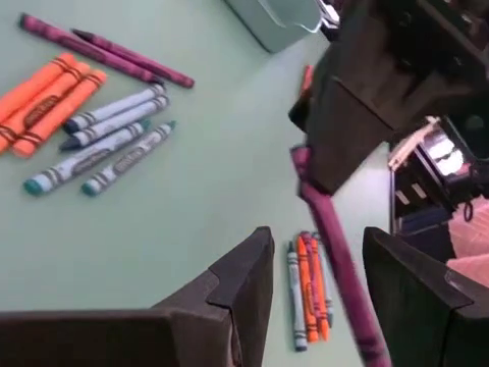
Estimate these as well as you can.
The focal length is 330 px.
(1) Am I supposed to move up or down in my camera frame to point at the purple crayon at (33, 24)?
Solution: up
(2) What lateral correction lines the TCP up with the purple crayon at (33, 24)? Give it in centimetres.
Solution: 16.8 left
(3) What's the offset between my fingertips and the orange crayon at (35, 137), per axis of my own frame? Give it in centimetres.
Solution: 14.8 left, 2.0 up and 7.9 forward
(4) How far in front of the end effector tip, along its axis, is the purple crayon at (33, 24)? Give it in centimetres. Digits only.
Solution: 12.6
